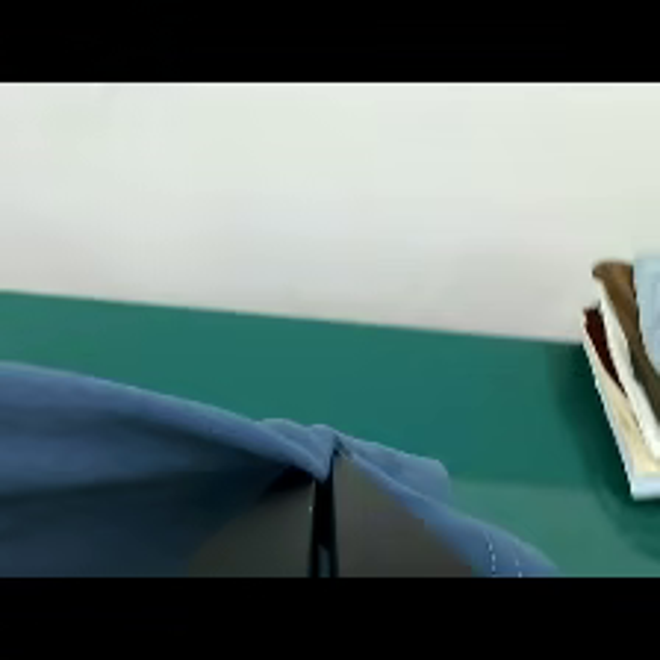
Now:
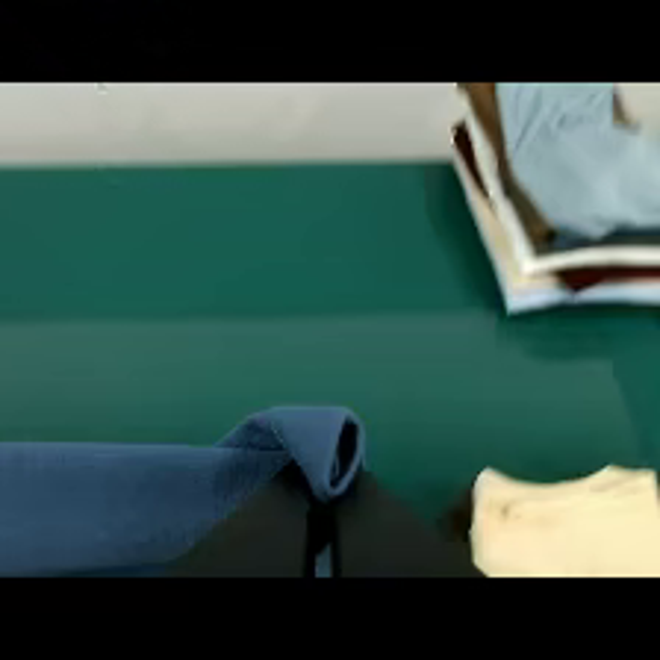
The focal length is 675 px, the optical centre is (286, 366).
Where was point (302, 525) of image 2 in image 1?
on the gripper
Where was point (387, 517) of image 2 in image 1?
on the gripper
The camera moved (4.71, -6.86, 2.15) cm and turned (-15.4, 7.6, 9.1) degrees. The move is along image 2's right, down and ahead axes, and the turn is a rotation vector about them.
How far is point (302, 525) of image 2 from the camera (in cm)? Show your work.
Match in image 1: it moves with the camera, so can't triangulate
Depth ≈ 12.4 cm
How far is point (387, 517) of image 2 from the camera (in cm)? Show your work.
Match in image 1: it moves with the camera, so can't triangulate
Depth ≈ 12.5 cm
